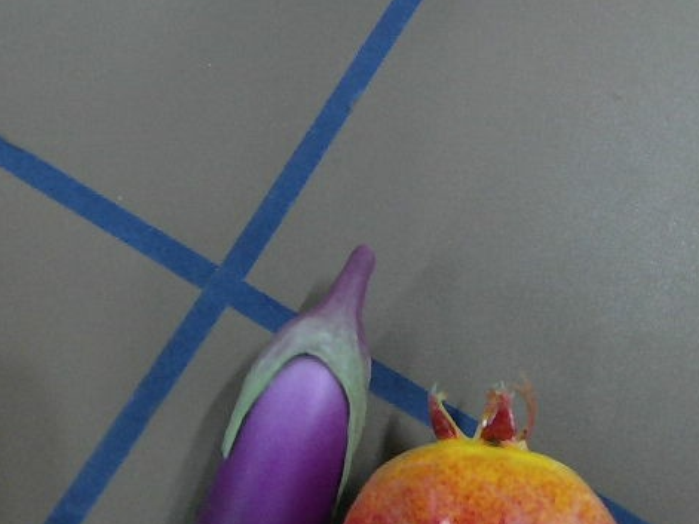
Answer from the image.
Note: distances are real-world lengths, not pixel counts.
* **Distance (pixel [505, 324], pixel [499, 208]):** 1.7 inches.
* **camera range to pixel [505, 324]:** 9.4 inches.
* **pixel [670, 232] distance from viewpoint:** 9.7 inches.
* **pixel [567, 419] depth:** 9.1 inches.
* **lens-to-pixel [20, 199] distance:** 9.8 inches.
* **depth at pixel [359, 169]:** 9.9 inches.
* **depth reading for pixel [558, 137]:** 10.0 inches.
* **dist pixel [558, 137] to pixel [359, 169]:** 3.0 inches.
